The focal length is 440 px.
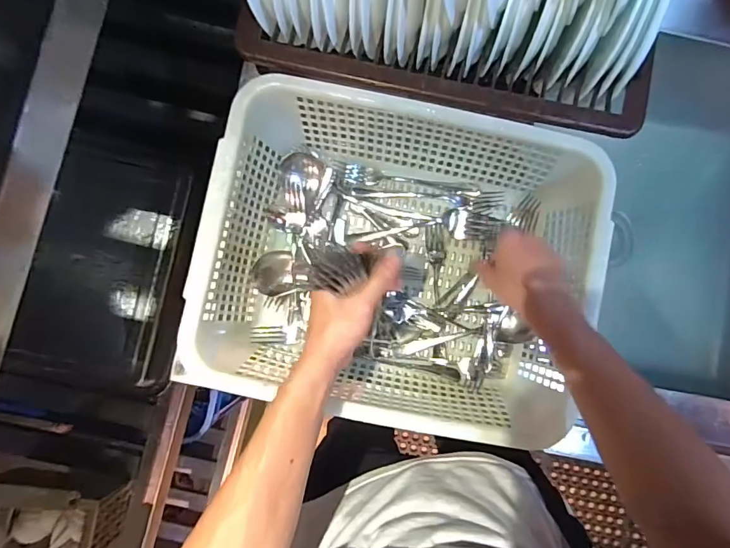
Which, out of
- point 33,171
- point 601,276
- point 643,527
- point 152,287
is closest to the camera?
point 643,527

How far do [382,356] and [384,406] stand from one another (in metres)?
0.098

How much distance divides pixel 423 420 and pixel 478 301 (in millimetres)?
188

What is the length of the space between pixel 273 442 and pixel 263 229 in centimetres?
29.4

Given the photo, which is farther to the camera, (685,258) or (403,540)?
(685,258)

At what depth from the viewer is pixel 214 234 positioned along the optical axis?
0.486m

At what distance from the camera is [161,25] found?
77.5cm

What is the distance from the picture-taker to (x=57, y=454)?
30.42 inches

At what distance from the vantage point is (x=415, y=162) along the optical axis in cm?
57.6

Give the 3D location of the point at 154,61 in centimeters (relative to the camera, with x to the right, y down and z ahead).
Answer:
(-35.4, -36.3, 79.1)

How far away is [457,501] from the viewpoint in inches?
16.80

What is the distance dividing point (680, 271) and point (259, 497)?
0.854 m

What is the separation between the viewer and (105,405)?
0.691 m

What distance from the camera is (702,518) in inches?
10.71

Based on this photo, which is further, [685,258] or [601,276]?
[685,258]

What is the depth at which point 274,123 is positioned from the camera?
52.9 cm

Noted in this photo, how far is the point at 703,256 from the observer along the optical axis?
780 mm

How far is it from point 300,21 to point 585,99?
330 mm

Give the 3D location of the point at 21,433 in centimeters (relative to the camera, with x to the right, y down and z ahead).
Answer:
(-53.8, 25.2, 75.7)

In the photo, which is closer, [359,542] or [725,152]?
[359,542]

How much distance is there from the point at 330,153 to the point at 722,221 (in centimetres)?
74.0

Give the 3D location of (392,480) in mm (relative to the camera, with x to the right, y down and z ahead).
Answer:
(32, 232, 493)

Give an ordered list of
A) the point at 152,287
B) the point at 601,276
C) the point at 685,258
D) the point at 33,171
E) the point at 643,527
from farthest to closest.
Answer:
the point at 685,258, the point at 152,287, the point at 601,276, the point at 33,171, the point at 643,527
